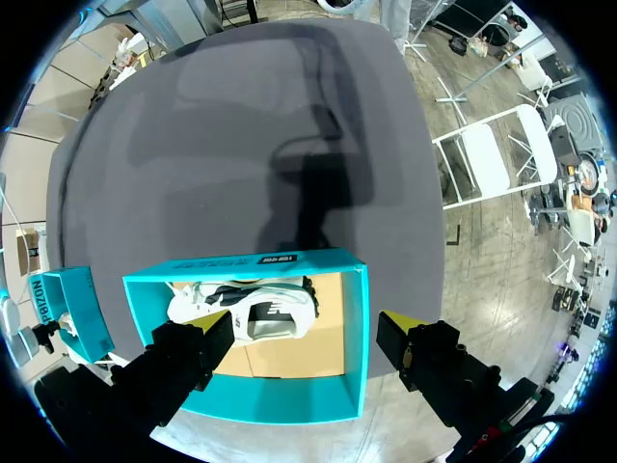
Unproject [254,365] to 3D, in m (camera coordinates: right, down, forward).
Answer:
(-0.115, 0.287, 0.378)

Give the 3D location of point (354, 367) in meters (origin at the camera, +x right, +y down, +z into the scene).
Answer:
(0.082, 0.226, 0.293)

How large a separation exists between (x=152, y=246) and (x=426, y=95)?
6.061 feet

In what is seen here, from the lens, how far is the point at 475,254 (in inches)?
46.91

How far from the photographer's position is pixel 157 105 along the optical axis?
337mm

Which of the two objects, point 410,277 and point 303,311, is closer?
point 303,311

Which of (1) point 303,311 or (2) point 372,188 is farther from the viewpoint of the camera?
(2) point 372,188

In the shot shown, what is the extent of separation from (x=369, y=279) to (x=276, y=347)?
0.24 meters

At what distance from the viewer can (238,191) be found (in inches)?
14.10

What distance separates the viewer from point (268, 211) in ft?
1.19

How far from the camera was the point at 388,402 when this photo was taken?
1246 mm

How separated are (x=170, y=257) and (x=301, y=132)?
0.37m

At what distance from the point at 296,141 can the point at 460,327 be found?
184.9 cm

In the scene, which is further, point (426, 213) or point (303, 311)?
point (426, 213)

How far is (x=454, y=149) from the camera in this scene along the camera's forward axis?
113.1 centimetres

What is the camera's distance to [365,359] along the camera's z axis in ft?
0.78

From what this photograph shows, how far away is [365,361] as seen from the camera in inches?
9.35

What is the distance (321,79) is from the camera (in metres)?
0.34

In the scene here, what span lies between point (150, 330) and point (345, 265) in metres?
0.36

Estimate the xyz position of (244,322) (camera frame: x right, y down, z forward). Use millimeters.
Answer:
(-87, 122, 258)

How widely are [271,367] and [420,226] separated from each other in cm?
44.0
